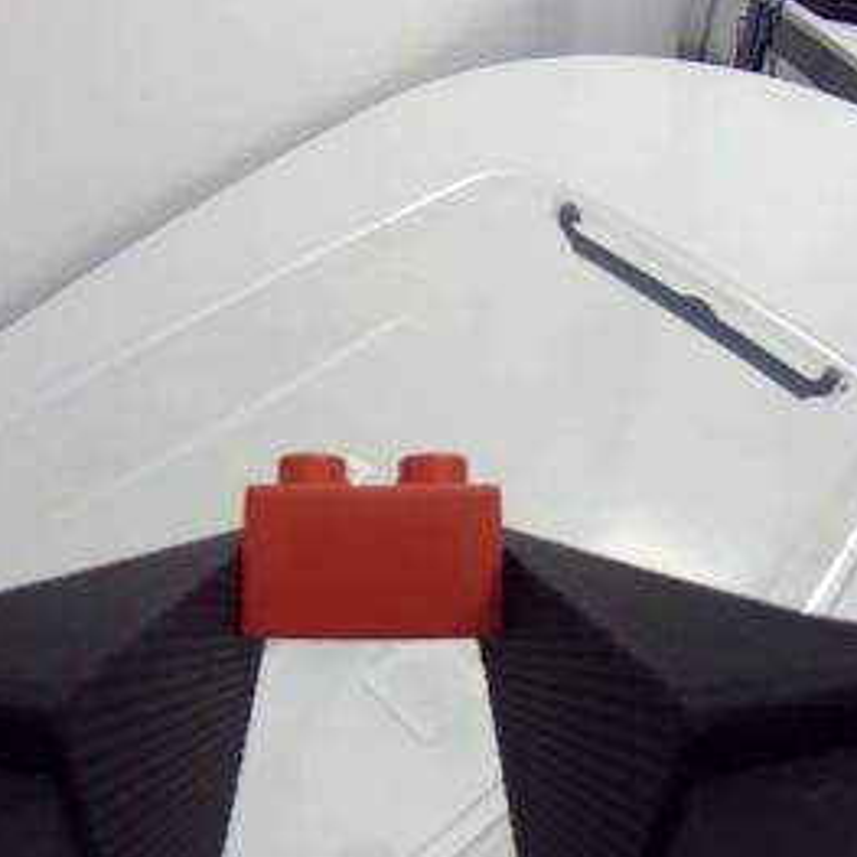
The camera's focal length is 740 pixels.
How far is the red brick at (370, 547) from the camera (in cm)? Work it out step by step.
Real size ≈ 3.3 cm
Opposite edges: (242, 547), (503, 547)
Apparent size = 503 − 242 = 261 px
Distance = focal length × real size ÷ apparent size = 740 × 3.3 ÷ 261 = 9.4 cm
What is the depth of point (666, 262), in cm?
52.1
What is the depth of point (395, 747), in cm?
28.3
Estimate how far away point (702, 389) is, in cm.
42.9
